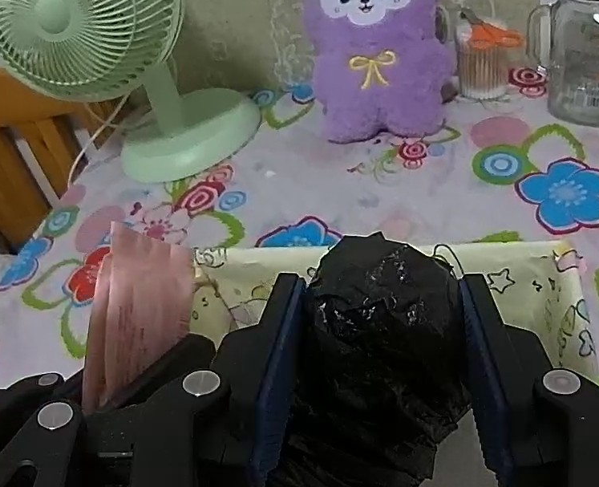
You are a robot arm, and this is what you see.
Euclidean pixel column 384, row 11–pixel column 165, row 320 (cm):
36.7
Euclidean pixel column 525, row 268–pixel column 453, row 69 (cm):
29.4
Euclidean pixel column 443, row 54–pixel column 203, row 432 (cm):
43.2
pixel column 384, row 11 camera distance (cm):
40.9
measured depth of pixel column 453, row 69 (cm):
43.5
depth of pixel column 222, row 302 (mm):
270
